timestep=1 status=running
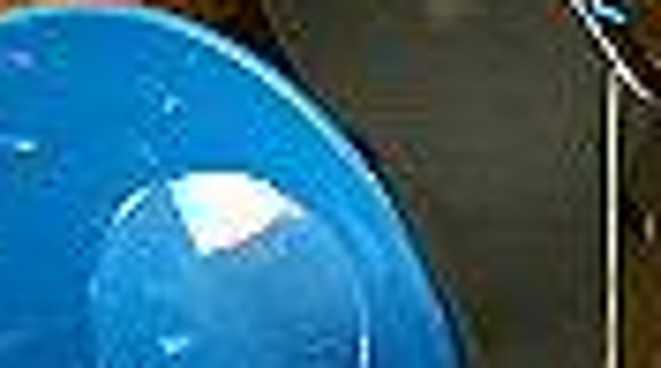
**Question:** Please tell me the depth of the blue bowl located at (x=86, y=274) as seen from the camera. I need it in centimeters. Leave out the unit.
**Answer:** 20

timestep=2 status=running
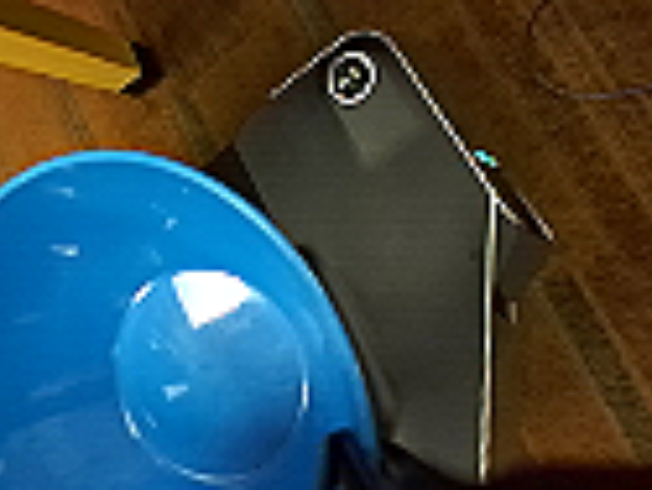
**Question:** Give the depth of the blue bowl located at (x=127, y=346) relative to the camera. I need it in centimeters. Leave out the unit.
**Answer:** 19

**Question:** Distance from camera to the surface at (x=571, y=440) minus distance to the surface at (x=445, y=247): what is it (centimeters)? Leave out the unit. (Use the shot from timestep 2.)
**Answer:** 29

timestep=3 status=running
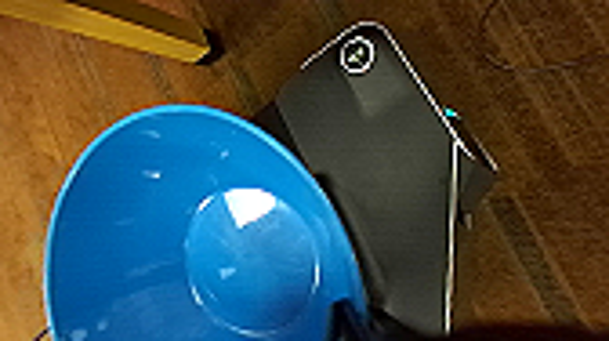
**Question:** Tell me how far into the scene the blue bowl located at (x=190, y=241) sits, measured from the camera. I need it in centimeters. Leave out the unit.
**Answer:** 21

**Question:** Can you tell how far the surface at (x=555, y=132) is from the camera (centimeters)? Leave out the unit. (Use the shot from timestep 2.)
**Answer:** 72

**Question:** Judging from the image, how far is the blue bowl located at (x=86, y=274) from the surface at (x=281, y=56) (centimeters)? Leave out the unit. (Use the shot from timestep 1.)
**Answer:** 45

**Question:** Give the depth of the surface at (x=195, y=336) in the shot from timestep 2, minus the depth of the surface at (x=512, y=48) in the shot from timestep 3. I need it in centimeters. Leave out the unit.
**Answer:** -47

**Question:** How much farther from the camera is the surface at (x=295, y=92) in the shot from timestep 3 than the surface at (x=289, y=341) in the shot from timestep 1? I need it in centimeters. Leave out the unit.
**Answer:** 40

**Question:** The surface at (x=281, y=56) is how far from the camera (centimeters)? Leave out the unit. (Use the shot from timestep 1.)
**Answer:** 63

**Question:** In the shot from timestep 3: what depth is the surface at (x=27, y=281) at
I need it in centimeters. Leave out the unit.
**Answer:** 169

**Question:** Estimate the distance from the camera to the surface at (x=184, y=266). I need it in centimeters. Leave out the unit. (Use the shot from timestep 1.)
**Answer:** 20

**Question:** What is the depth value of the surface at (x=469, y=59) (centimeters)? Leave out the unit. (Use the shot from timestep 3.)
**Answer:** 70

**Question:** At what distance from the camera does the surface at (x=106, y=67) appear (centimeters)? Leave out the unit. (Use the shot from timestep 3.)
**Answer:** 123

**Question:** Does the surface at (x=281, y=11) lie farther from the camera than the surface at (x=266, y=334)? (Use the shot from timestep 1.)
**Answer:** yes

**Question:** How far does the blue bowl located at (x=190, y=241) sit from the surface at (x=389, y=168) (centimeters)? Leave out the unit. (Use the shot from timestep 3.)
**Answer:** 36

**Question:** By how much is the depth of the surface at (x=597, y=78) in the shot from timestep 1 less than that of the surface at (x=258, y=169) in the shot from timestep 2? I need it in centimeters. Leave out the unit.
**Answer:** 12

